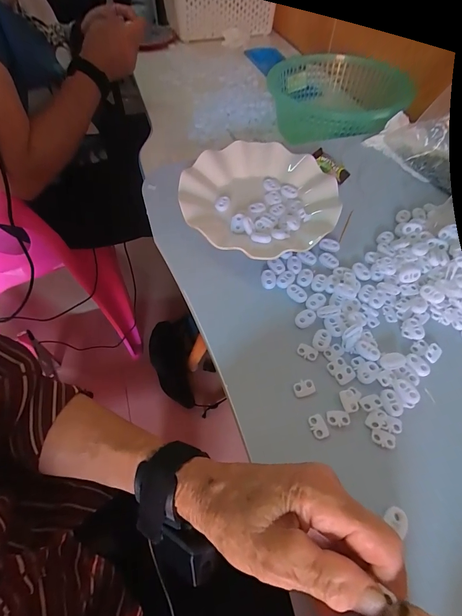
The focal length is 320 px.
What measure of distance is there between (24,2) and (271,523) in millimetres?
1087

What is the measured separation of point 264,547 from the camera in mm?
165

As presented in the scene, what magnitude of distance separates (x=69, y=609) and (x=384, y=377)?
1.111 feet

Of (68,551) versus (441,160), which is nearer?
(68,551)

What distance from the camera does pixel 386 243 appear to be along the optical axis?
0.35 metres

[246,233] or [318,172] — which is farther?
[318,172]

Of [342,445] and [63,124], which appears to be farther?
[63,124]

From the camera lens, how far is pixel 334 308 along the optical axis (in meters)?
0.31

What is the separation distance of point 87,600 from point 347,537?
0.899 ft

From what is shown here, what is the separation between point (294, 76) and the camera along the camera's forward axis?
56.7 cm

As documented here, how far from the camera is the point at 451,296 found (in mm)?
312

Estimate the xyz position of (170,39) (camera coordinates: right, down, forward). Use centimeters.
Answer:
(-14.0, -62.1, 74.4)

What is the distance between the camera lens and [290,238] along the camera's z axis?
0.34 m

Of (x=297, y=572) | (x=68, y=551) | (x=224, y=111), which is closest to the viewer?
(x=297, y=572)

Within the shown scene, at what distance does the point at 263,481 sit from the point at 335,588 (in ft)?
0.18

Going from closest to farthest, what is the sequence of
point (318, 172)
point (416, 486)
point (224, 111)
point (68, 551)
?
point (416, 486) → point (68, 551) → point (318, 172) → point (224, 111)

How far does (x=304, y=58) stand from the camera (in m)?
0.55

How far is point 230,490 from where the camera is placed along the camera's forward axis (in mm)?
187

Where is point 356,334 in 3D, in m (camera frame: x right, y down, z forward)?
(0.112, 0.024, 0.288)

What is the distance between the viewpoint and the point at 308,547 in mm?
164

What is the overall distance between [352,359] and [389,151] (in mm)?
332

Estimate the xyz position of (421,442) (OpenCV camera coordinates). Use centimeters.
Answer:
(15.0, 10.5, 25.2)

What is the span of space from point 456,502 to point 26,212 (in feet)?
2.51
